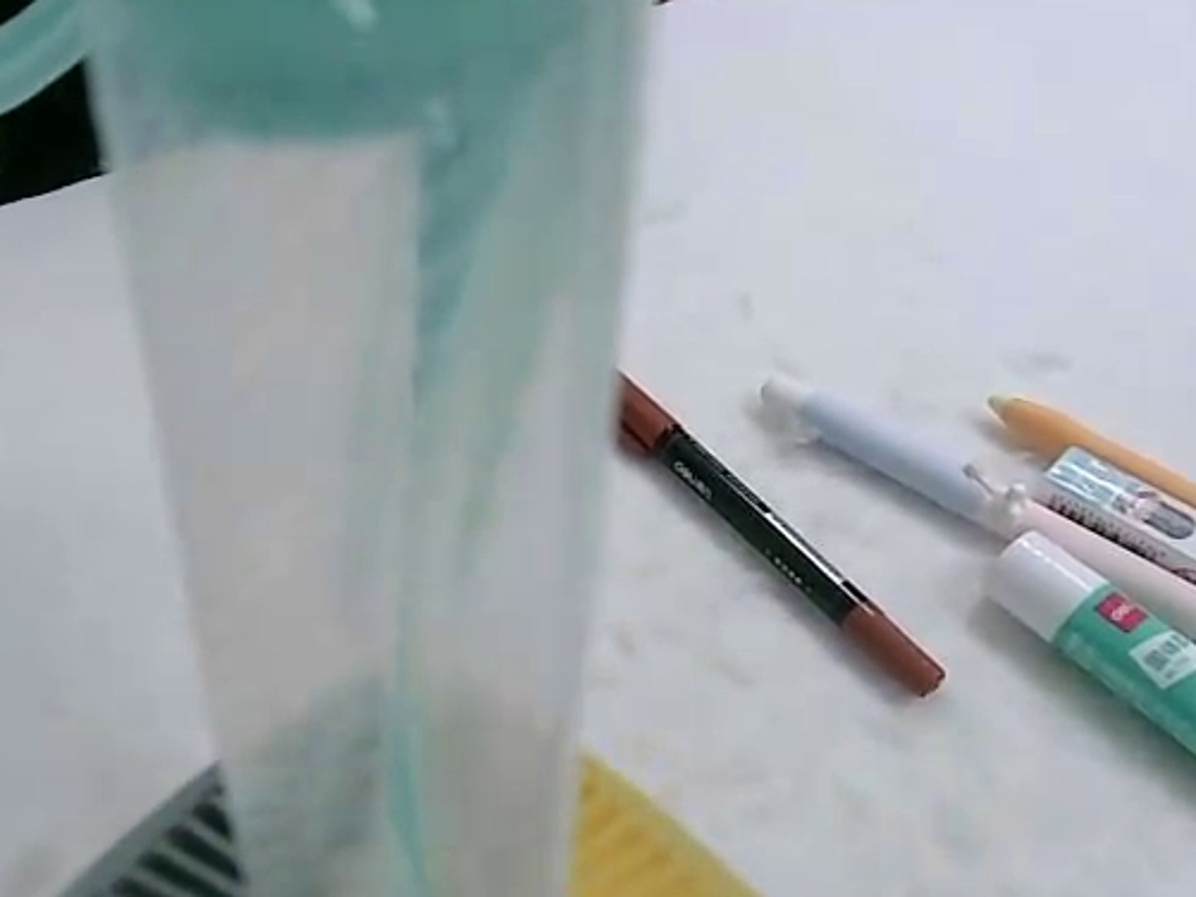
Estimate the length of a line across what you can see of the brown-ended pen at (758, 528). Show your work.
Real span ≈ 11.6 cm
Opposite edges: (621, 408), (937, 685)
Span in pixels = √((937 − 621)² + (685 − 408)²) = 420 px
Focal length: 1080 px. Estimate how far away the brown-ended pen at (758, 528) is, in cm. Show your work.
Distance from the camera = focal length × real span / span in pixels = 1080 × 11.6 / 420 = 29.8 cm
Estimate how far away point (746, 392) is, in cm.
32.9
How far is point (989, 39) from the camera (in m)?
0.44
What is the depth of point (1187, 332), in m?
0.33
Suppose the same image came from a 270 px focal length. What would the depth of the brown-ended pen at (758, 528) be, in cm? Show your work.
Distance from the camera = focal length × real span / span in pixels = 270 × 11.6 / 420 = 7.5 cm
